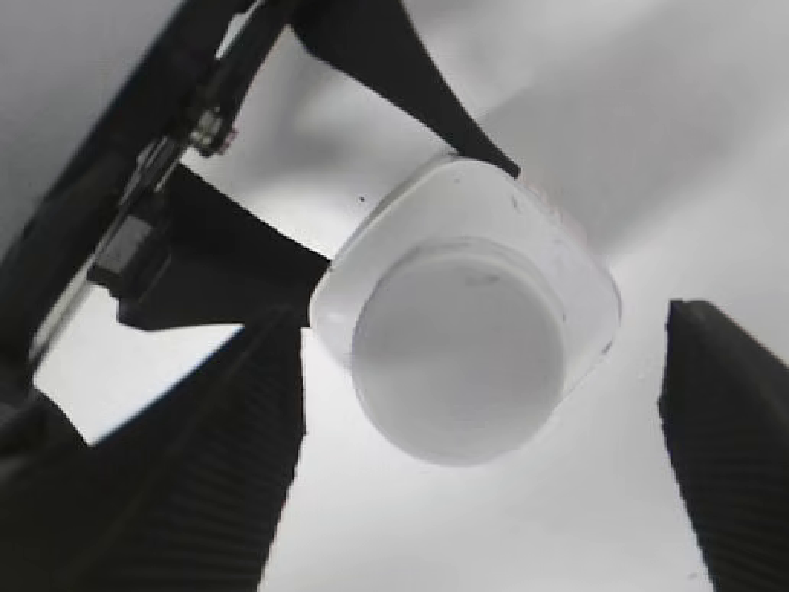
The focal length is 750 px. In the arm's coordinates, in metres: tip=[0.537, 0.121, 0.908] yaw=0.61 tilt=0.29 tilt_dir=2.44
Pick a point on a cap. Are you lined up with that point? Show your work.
Cap: at (454, 351)
Spot straight below the gripper: (490, 330)
Gap right in the picture: about -0.006 m
Gap up in the picture: about -0.004 m
Picture right, in the arm's axes = (cos(yaw), sin(yaw)) = (cos(0.61), sin(0.61)) = (0.820, 0.573)
Picture up, in the arm's axes = (-sin(yaw), cos(yaw)) = (-0.573, 0.820)
Move = gap right * picture right + gap up * picture up = -0.006 * (0.820, 0.573) + (-0.004) * (-0.573, 0.820) = (-0.003, -0.007) m
Target = tip + move = (0.537, 0.121) + (-0.003, -0.007) = (0.534, 0.114) m
Length of the move = sqrt((-0.003)^2 + (-0.007)^2) = 0.008 m
Lined up (within 0.02 m)? 0.008 < 0.02, so yes
